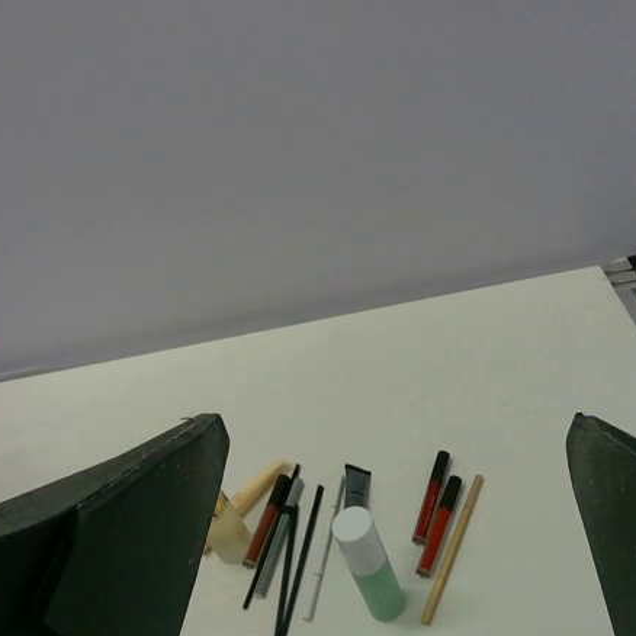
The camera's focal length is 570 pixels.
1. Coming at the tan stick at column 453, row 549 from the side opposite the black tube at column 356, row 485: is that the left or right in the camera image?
right
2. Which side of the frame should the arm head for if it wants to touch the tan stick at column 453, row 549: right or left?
right
